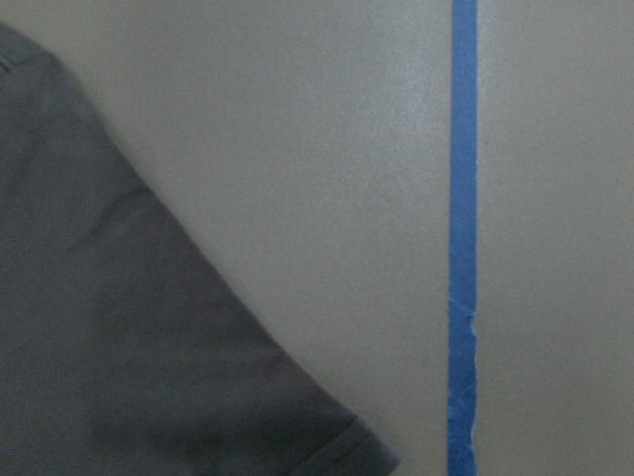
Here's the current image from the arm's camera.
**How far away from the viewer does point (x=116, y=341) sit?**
~0.165 meters

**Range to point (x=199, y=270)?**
~0.169 meters

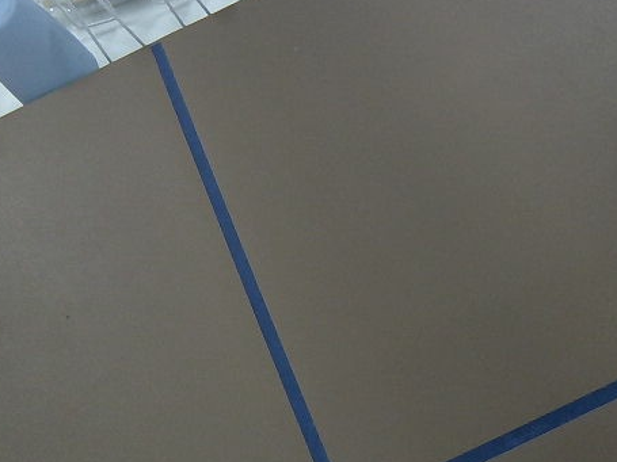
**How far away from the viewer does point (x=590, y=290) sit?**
~0.417 meters

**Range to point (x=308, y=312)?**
~0.455 meters

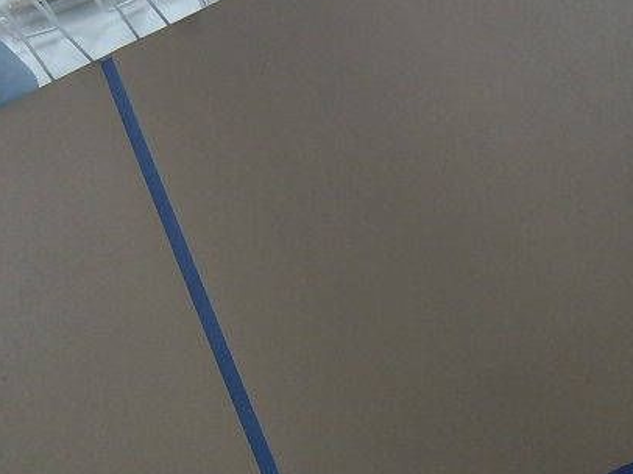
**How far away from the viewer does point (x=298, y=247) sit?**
~0.467 meters

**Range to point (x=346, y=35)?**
~0.508 meters

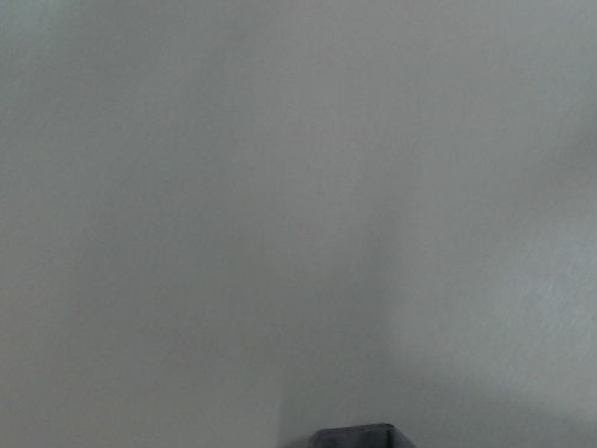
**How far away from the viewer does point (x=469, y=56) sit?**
~0.267 meters

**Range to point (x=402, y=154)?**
~0.249 meters

